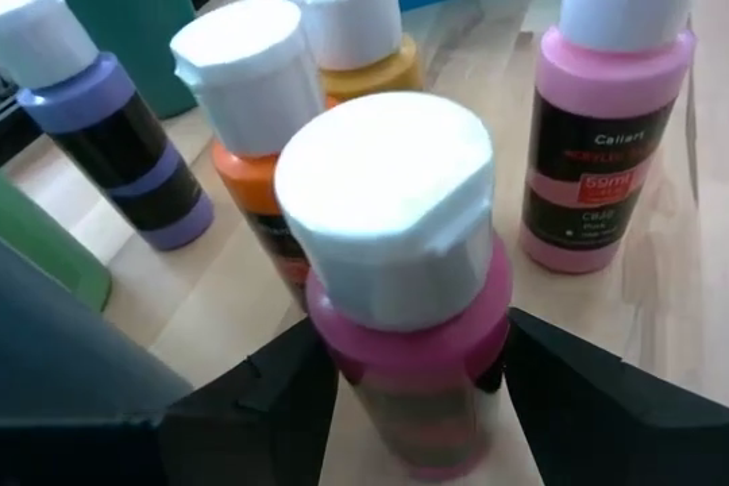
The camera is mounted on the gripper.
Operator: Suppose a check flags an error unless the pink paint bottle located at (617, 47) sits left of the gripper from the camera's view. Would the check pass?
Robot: No
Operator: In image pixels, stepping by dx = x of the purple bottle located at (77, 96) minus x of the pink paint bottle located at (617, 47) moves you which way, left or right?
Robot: Left
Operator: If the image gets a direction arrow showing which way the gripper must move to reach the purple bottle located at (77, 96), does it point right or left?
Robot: Left
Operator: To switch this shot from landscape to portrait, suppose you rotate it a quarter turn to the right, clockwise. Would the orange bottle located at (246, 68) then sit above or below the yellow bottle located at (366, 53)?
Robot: Above
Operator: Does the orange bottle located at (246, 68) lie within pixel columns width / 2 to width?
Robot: No
